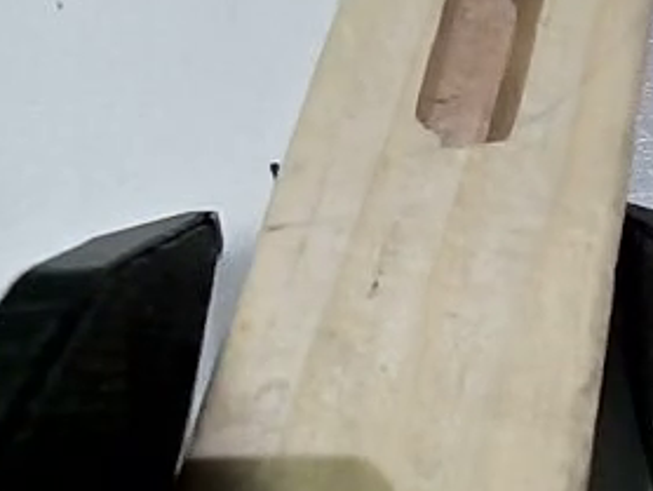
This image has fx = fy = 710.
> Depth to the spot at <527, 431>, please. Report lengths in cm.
7.3 cm
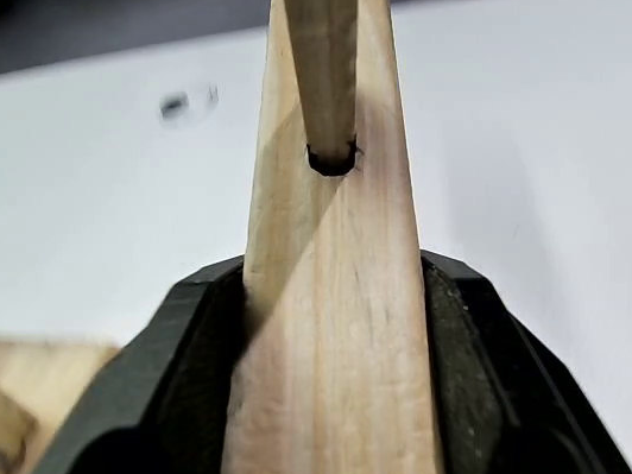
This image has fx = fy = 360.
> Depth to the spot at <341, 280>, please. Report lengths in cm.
8.1 cm
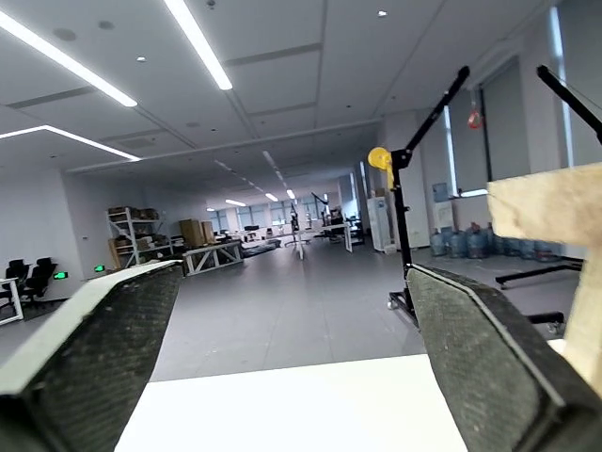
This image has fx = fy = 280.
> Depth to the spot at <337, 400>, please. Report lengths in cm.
36.8 cm
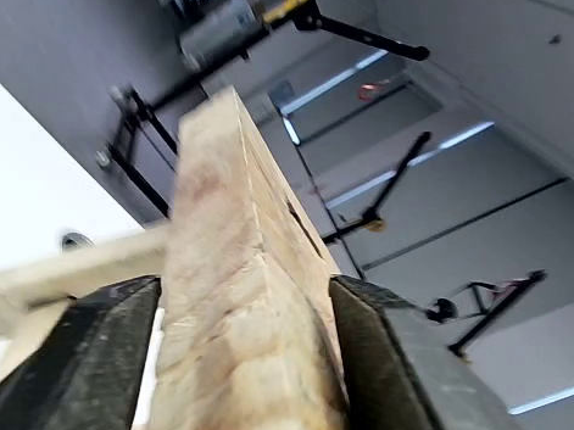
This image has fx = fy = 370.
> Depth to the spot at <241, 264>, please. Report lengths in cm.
8.5 cm
